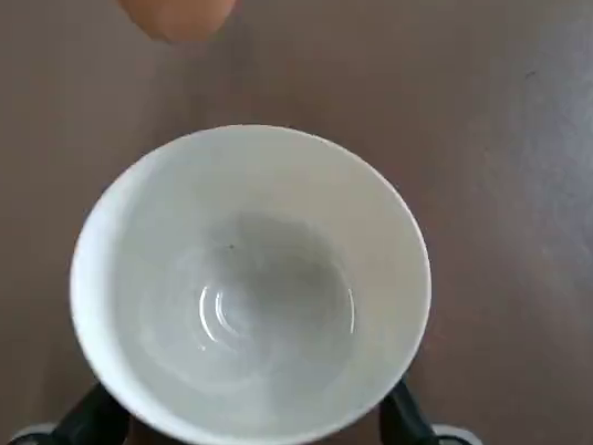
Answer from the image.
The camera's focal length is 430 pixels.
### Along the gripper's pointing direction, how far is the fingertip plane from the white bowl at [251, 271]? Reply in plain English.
In the gripper's forward direction, the gap from the tips to the white bowl measures 1.5 inches.

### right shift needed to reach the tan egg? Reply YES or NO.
NO

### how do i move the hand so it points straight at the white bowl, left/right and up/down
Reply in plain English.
To face the white bowl head-on, the hand should translate 0.2 inches left and 1.3 inches up.

